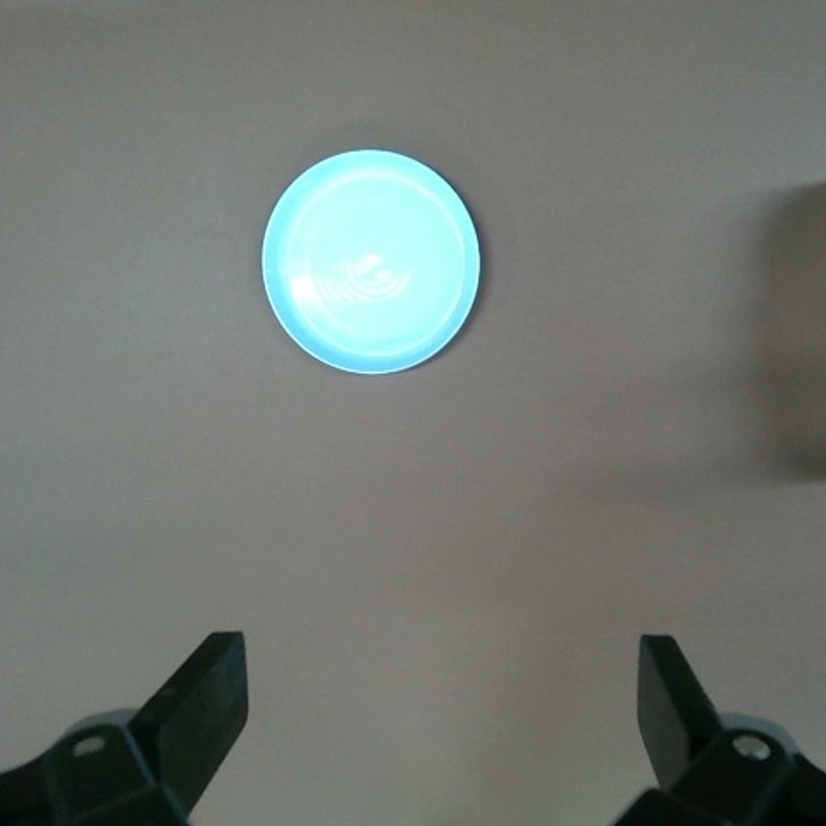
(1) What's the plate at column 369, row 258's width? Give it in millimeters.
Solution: 185 mm
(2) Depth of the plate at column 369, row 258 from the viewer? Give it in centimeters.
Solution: 57.4 cm
